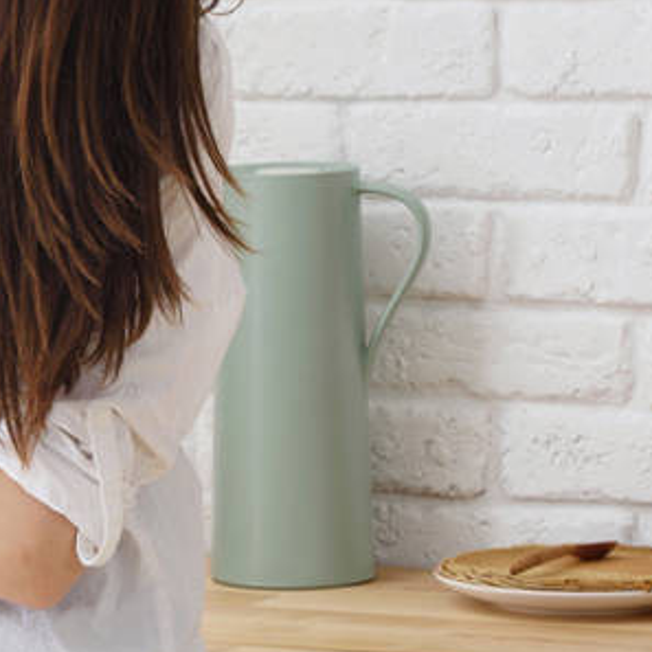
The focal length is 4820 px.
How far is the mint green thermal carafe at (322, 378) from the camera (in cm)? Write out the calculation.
Opposite edges: (335, 164), (298, 590)
Real size ≈ 30.0 cm
Apparent size = sqrt((335 - 298)^2 + (590 - 164)^2) = 428 px
Depth = focal length * real size / apparent size = 4820 * 30.0 / 428 = 337.9 cm
